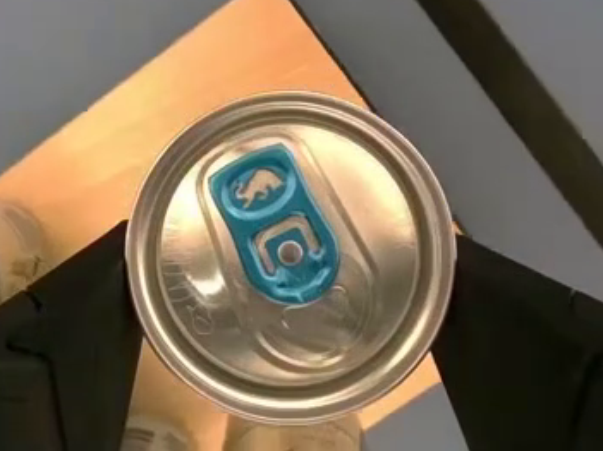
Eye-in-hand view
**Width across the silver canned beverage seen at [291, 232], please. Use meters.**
0.052 m

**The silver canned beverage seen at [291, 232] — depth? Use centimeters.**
9.1 cm

